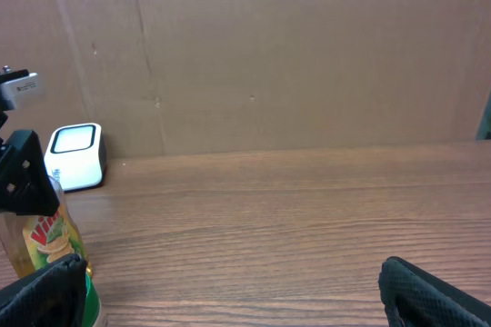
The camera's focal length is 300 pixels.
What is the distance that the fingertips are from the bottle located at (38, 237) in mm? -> 239
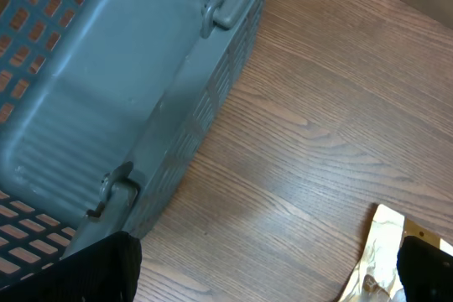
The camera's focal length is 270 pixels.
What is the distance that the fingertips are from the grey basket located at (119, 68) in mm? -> 401
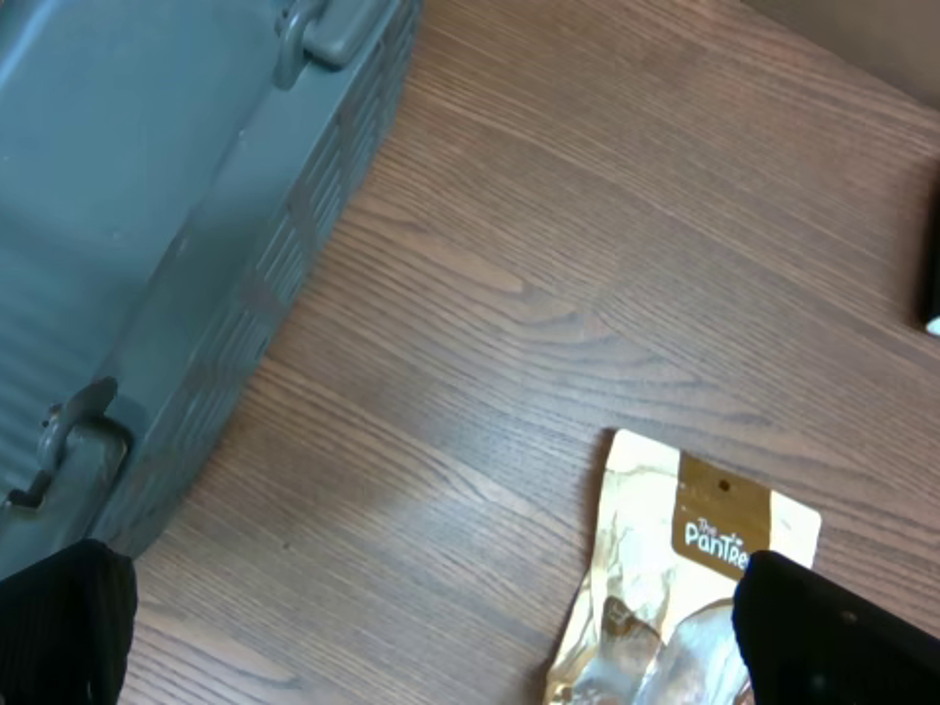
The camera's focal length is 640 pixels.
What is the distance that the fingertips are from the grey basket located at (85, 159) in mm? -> 401
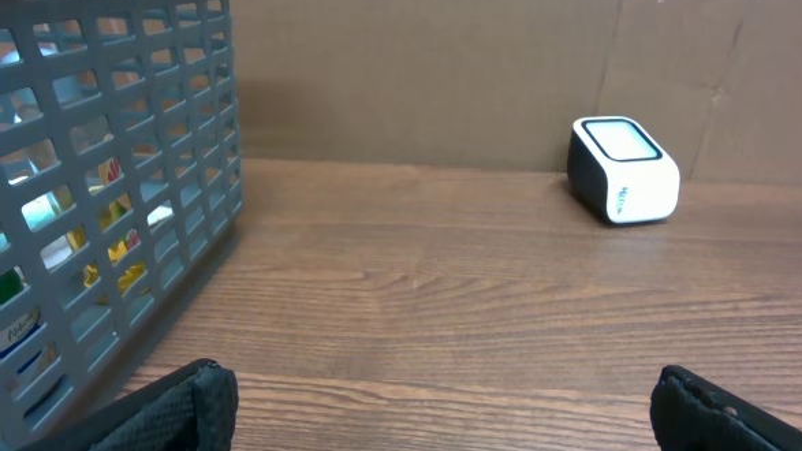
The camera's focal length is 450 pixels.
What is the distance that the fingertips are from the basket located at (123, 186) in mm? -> 241
